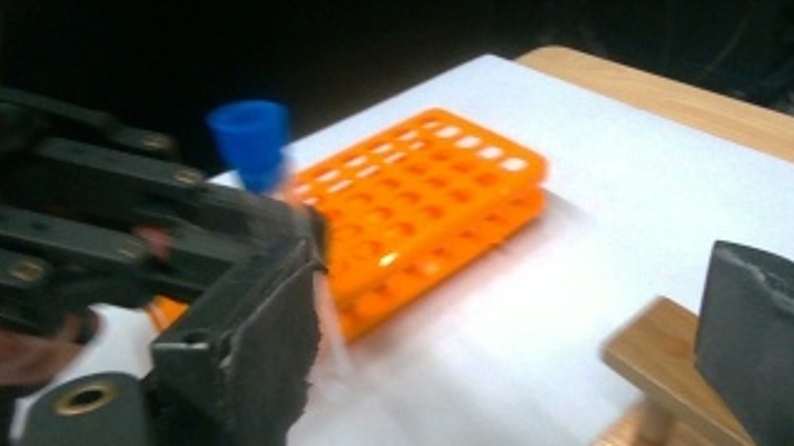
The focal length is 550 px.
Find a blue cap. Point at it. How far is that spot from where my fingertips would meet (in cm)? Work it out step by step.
Where the fingertips would meet: pixel (495, 276), depth ≈ 11.2 cm
Blue cap: pixel (249, 124), depth ≈ 13.8 cm
Forward = object depth − fingertip depth = 13.8 − 11.2 = 2.6 cm
Right of the fingertips ≈ -6.1 cm
Down from the fingertips ≈ -3.7 cm
Distance = √(forward² + right² + down²) = √(2.6² + (-6.1)² + (-3.7)²) = 7.6 cm
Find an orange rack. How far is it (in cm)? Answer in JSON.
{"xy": [424, 194], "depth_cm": 33.9}
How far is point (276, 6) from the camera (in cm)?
101.8
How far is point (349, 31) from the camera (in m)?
1.158
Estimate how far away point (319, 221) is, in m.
0.168
